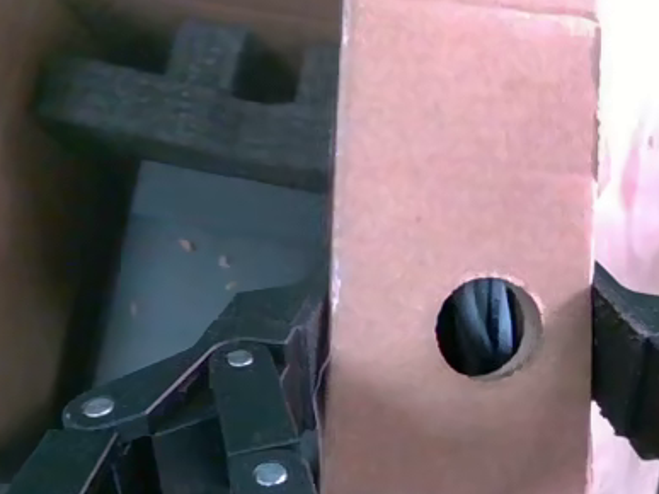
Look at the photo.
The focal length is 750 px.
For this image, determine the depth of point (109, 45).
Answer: approximately 21.4 in
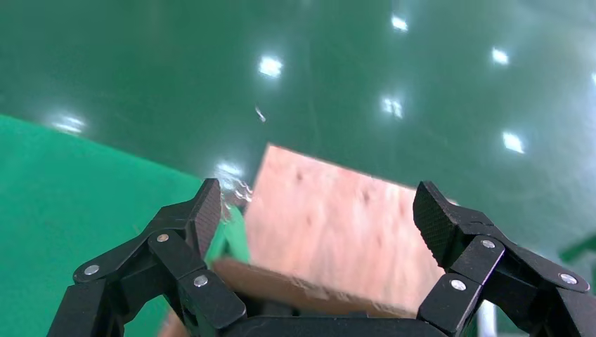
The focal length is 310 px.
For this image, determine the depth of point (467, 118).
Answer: approximately 25.4 in
